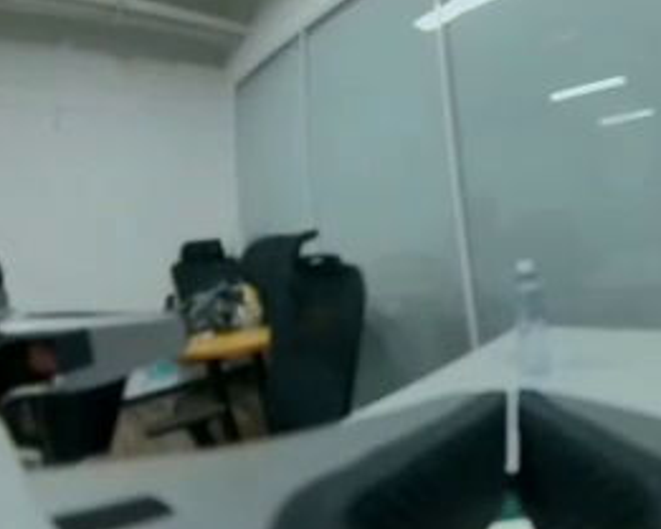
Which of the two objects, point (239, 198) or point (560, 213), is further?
point (239, 198)

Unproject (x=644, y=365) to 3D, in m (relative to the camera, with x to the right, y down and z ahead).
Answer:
(0.557, 0.220, 0.543)

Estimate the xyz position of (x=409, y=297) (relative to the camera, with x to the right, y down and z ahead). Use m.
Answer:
(0.346, 0.155, 1.755)

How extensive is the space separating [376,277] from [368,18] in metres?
1.314

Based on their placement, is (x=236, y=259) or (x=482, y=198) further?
(x=236, y=259)

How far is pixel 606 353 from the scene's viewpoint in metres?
0.656

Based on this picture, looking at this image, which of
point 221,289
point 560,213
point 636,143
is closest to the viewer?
point 636,143

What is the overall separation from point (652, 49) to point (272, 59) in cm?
247.6

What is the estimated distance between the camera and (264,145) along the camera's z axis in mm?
2791

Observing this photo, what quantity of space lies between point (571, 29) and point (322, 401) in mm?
1336

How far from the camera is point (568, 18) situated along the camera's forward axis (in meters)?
0.922

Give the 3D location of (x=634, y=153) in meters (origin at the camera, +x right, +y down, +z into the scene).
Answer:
(0.860, -0.322, 0.831)

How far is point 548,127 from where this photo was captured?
1059 mm

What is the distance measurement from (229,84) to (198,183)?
86.9 cm

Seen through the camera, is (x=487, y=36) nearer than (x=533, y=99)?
No

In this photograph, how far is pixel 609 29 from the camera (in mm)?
815

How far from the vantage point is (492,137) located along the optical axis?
49.36 inches

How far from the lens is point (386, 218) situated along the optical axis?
180.1 cm

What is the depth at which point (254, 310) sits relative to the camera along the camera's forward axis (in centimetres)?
168.2

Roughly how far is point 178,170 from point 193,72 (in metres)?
0.835

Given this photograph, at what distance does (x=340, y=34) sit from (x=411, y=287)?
142.5 cm

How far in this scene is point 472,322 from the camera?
57.40 inches

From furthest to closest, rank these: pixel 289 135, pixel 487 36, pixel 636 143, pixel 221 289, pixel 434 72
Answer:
pixel 289 135 > pixel 221 289 > pixel 434 72 > pixel 487 36 > pixel 636 143
